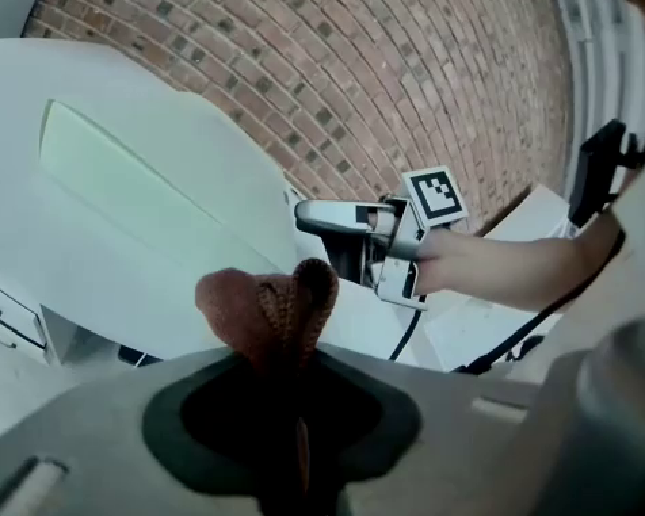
Say the depth of the surface at [338, 182].
=> Around 73.1 cm.
How far is the bunched reddish-brown cloth at [267, 306] from where the picture was taken?
=> Around 9.1 cm.
How far does the camera sit from the surface at [390, 140]?
=> Around 66.7 cm.
Could you work out the distance between the bunched reddish-brown cloth at [267, 306] and the surface at [403, 370]?
=> Around 6.2 cm.
Say which is nearer to the lens: the surface at [355, 262] or the surface at [381, 136].
=> The surface at [355, 262].
Which is nearest the camera out of the surface at [344, 371] and the surface at [136, 191]?
=> The surface at [344, 371].
From the camera, how far is the surface at [403, 370]?
=> Around 7.2 cm.
